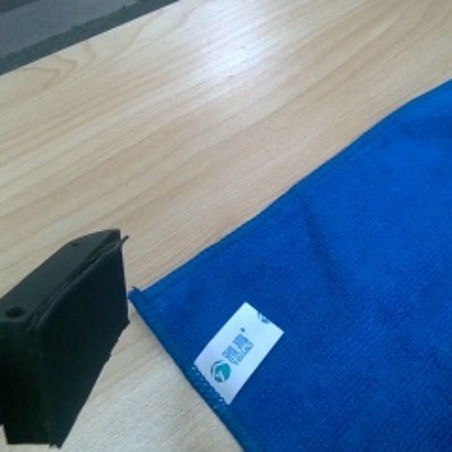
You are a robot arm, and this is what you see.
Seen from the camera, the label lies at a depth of 16.1 centimetres.
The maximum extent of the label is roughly 3.3 centimetres.
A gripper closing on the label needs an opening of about 2.1 centimetres.
